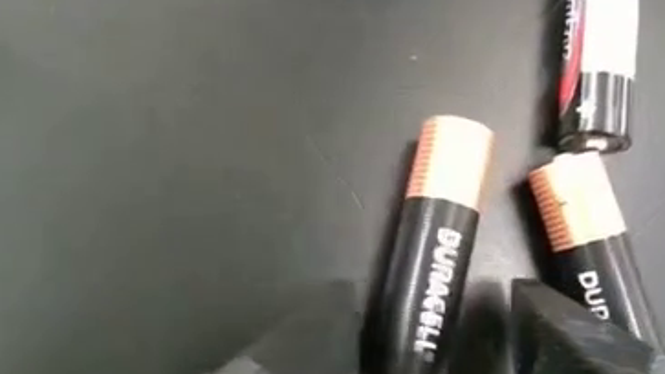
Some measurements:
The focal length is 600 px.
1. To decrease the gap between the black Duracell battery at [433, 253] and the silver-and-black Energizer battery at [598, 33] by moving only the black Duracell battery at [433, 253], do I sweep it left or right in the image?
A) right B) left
A) right
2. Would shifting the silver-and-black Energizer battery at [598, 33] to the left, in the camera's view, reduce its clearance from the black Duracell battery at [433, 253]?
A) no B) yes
B) yes
